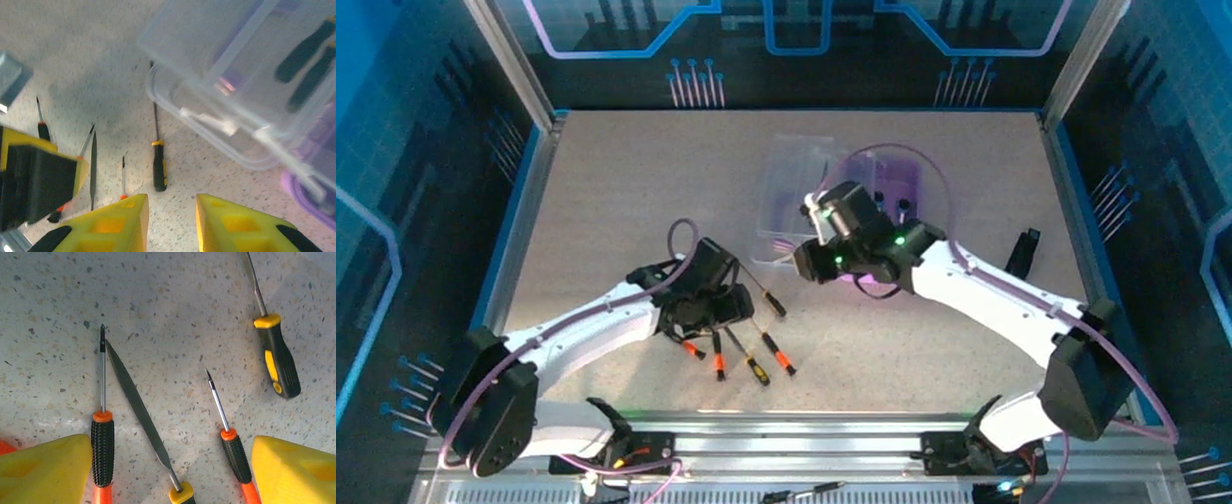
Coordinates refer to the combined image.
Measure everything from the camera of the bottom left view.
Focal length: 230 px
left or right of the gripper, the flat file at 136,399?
Left
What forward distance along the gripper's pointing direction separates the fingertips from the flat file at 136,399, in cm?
4.7 cm
